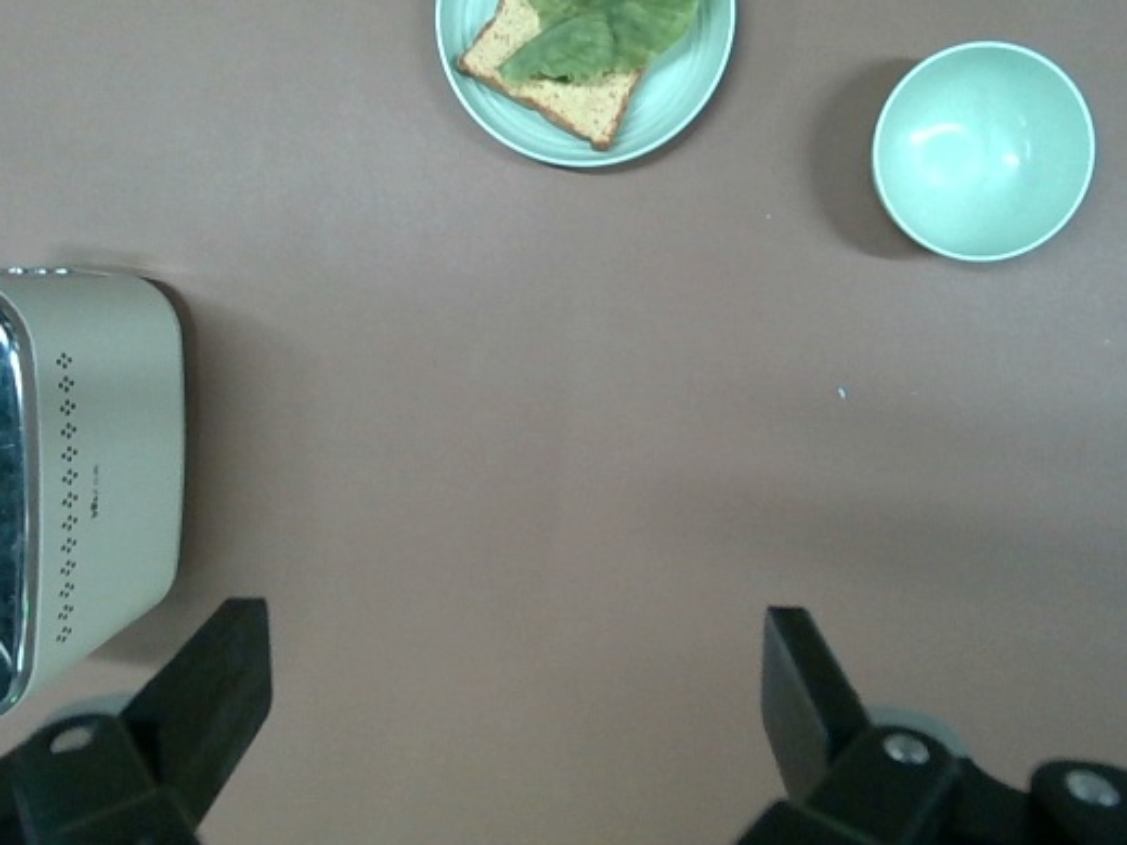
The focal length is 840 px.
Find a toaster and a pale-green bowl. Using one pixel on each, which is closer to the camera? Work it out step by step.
Toaster: pixel (22, 477), depth ~ 43.9 cm
Pale-green bowl: pixel (980, 150), depth ~ 55.6 cm
Compare the depths: 43.9 < 55.6
Closer: toaster
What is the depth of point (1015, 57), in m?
0.52
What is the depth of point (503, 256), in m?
0.59
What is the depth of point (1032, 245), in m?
0.53
